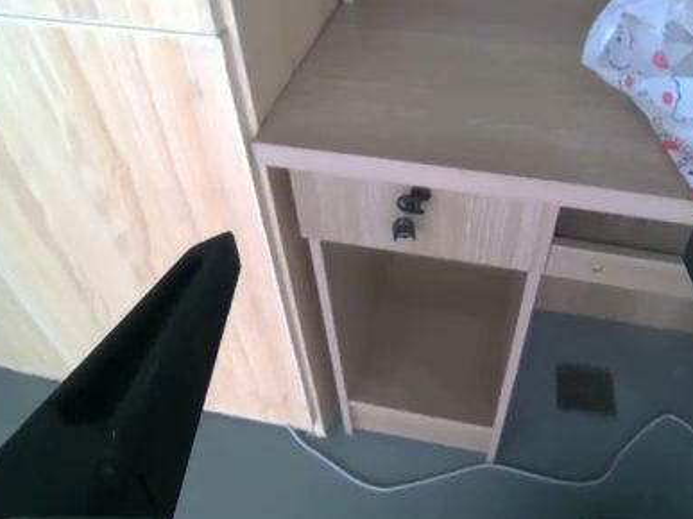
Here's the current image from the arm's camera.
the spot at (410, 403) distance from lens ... 99.3 centimeters
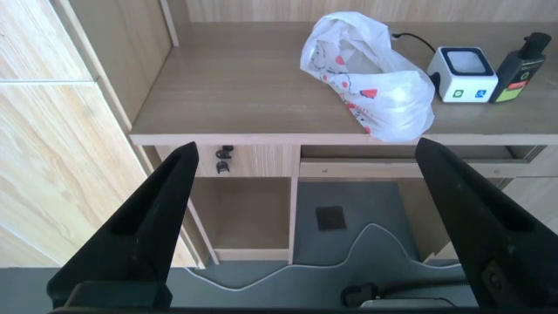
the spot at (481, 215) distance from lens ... 8.7 centimeters
